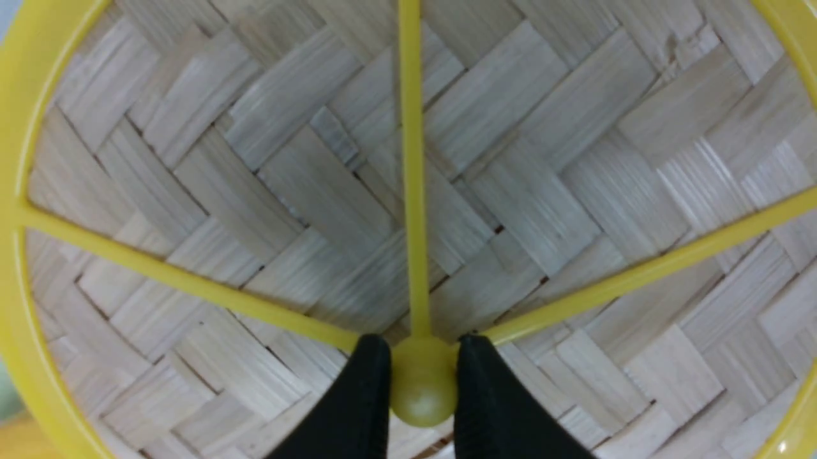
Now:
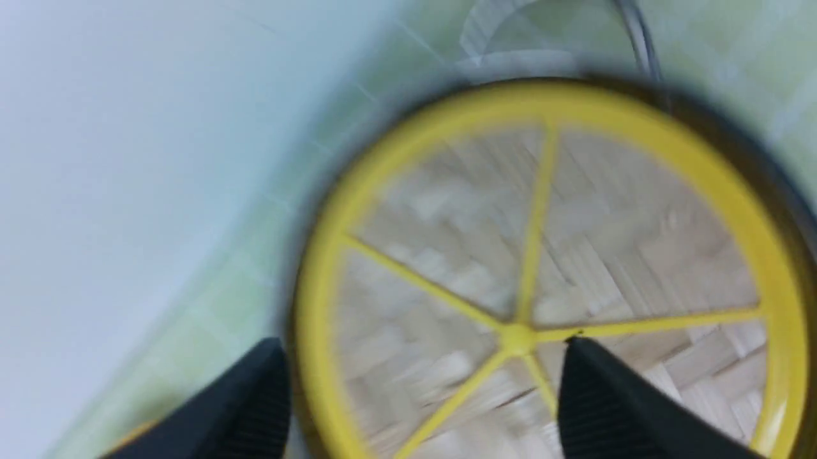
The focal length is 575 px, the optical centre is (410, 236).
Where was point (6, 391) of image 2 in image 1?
out of view
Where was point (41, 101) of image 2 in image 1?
out of view
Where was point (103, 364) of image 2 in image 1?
out of view
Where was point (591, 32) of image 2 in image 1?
out of view
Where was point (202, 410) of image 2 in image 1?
on the gripper
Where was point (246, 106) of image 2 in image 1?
out of view
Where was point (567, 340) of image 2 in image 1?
on the gripper
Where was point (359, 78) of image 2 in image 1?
out of view
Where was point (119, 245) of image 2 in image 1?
out of view
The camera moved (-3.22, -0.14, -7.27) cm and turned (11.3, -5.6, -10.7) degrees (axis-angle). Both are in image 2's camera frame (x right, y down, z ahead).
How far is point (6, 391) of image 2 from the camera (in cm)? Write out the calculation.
Match in image 1: out of view, so can't triangulate
Depth ~ 30.8 cm
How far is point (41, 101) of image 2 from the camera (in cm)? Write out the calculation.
Match in image 1: out of view, so can't triangulate
Depth ~ 21.1 cm
